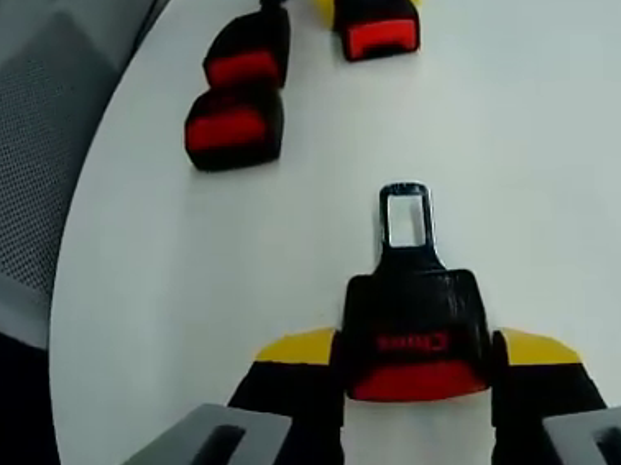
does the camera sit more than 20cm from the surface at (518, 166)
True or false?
False
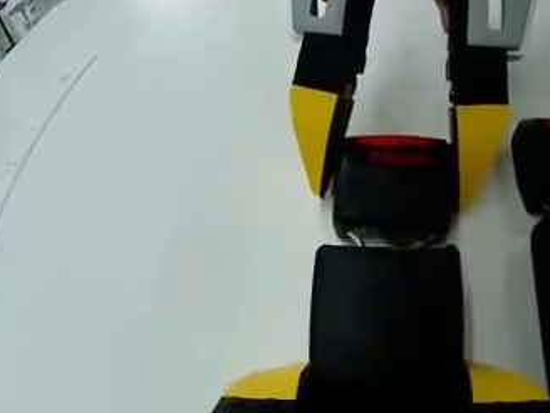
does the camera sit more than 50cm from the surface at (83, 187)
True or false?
False
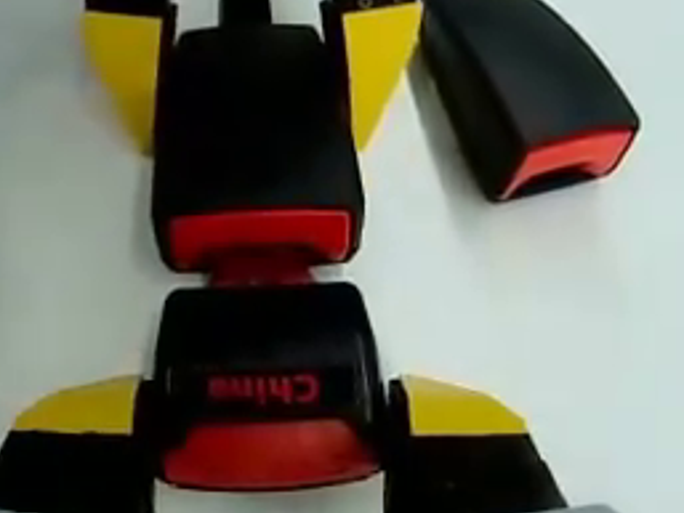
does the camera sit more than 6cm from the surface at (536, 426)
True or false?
True
